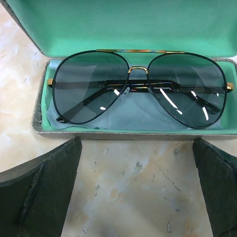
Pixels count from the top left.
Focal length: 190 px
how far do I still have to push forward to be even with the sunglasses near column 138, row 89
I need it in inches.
1.5 inches
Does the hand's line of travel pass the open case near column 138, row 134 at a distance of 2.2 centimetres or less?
Yes
